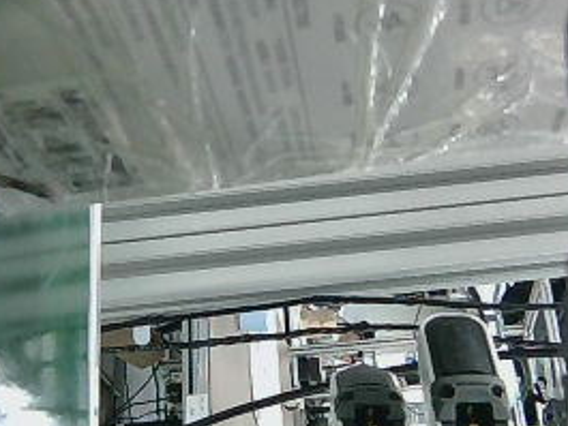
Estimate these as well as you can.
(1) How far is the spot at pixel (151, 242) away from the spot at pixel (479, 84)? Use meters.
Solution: 0.317 meters
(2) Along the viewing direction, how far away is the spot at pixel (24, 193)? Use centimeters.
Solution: 21.5 centimeters
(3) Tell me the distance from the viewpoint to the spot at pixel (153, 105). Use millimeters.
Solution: 186 millimeters
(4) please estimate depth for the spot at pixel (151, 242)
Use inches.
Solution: 18.9 inches
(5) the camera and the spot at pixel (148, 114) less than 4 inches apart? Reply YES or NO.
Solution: NO
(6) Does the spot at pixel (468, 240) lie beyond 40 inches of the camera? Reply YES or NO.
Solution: NO
